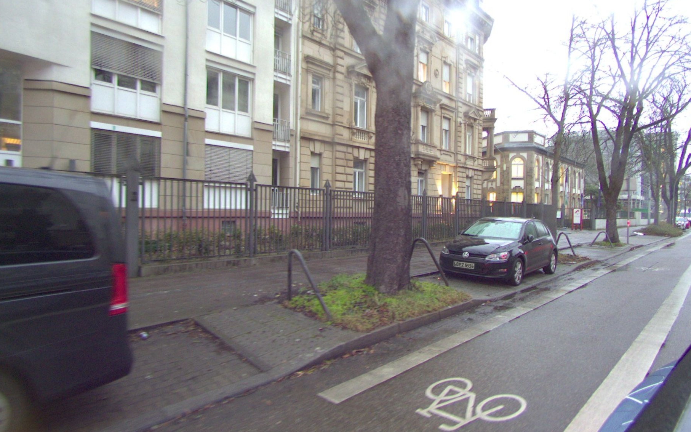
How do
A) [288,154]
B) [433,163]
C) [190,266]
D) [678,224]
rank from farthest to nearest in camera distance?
[678,224] → [433,163] → [288,154] → [190,266]

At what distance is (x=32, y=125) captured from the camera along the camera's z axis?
10.9 meters

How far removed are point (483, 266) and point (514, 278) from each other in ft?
2.21

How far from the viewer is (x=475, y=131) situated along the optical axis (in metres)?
29.8

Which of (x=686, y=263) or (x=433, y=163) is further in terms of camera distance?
(x=433, y=163)

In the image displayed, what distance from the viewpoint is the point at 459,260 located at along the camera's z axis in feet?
27.9

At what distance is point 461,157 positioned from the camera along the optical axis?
28126 mm

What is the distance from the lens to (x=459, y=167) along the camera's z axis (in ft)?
91.7

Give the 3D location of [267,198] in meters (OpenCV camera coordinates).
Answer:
(-3.38, -0.73, 16.36)

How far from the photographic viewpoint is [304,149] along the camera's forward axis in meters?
17.8

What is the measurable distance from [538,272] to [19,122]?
50.1ft

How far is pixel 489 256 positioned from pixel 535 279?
5.44 feet

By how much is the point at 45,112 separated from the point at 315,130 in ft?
34.4

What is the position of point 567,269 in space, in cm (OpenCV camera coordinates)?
(626, 144, 1088)

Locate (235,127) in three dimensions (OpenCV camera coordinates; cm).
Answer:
(-452, -350, 1541)

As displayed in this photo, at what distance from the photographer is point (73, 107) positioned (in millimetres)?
11323

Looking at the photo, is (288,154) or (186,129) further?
(288,154)

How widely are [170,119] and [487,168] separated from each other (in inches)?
978

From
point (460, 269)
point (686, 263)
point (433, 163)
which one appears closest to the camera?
point (460, 269)

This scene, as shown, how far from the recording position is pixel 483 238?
8.63m

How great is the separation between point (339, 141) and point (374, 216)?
13382 mm

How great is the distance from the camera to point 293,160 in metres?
17.3

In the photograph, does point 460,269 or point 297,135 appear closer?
point 460,269
